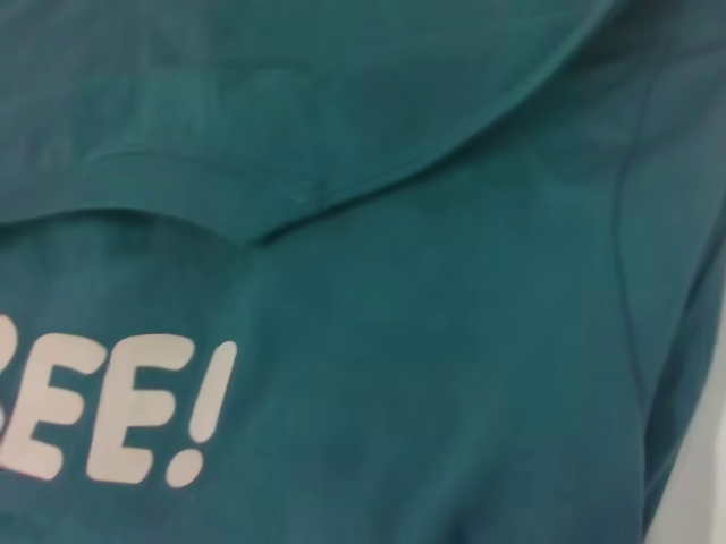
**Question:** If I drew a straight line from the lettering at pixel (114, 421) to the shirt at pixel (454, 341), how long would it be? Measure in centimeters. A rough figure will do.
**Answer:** 13 cm

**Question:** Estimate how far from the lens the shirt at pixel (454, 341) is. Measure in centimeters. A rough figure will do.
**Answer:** 22 cm

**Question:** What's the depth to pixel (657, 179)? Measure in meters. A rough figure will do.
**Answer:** 0.22 m

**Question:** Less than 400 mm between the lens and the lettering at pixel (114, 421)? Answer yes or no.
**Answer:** Yes

